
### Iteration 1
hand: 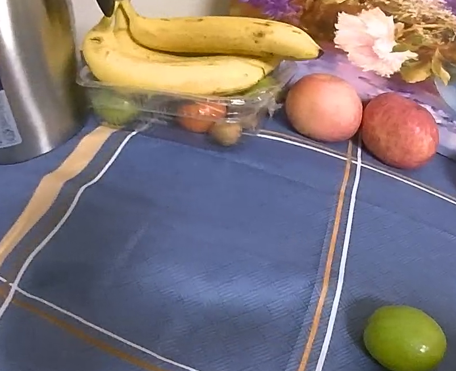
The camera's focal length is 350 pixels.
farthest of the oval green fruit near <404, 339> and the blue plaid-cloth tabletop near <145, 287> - The blue plaid-cloth tabletop

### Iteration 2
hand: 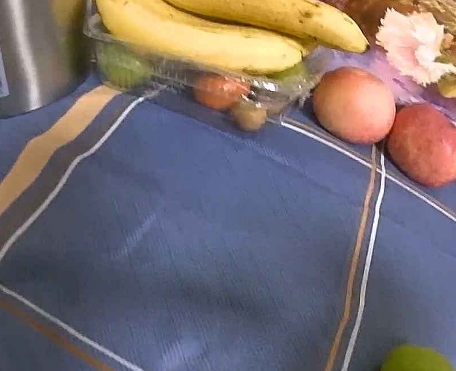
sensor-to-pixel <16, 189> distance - 19 cm
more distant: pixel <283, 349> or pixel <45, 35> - Pixel <45, 35>
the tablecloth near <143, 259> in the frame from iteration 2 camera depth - 18 cm
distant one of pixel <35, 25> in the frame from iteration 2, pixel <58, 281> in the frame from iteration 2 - Pixel <35, 25> in the frame from iteration 2
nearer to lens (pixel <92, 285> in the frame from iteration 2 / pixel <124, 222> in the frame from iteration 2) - Pixel <92, 285> in the frame from iteration 2
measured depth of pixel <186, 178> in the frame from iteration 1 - 27 cm
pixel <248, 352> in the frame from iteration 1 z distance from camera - 17 cm
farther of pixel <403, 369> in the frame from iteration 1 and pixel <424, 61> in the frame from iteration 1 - Pixel <424, 61> in the frame from iteration 1
